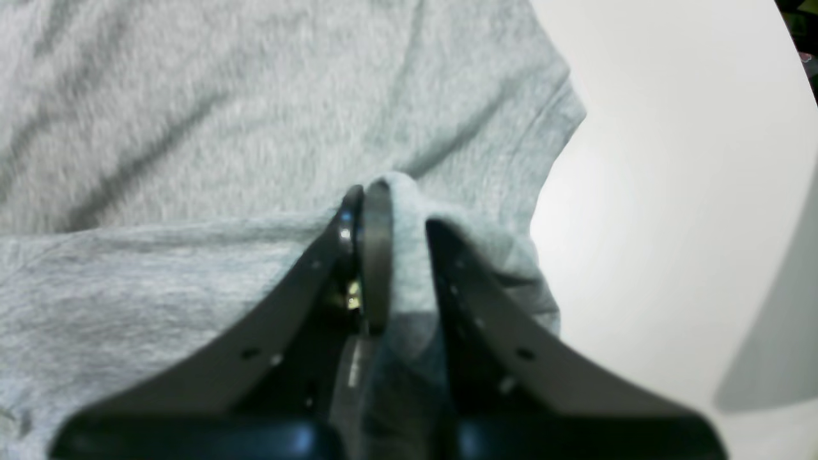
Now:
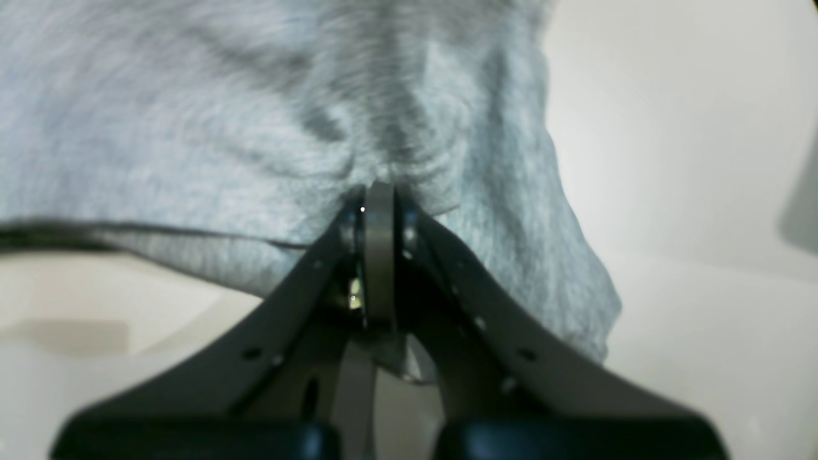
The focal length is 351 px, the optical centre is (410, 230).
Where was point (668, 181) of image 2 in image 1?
hidden
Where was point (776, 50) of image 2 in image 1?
[621, 241]
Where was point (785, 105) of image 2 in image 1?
[638, 289]
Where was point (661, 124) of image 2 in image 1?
hidden
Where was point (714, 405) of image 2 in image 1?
out of view
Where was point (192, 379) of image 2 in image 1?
on the gripper
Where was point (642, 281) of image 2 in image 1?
out of view
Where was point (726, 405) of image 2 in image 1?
out of view
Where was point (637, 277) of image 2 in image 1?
out of view
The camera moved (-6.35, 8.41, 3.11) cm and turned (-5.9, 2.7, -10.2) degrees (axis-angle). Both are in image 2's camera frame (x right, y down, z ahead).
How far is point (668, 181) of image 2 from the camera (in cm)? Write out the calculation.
Match in image 1: hidden, so can't triangulate
Depth by eye ≈ 13.6 cm
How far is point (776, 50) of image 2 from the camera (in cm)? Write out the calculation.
Match in image 1: (621, 241)
Lens distortion: too large to triangulate
Depth by eye ≈ 15.0 cm
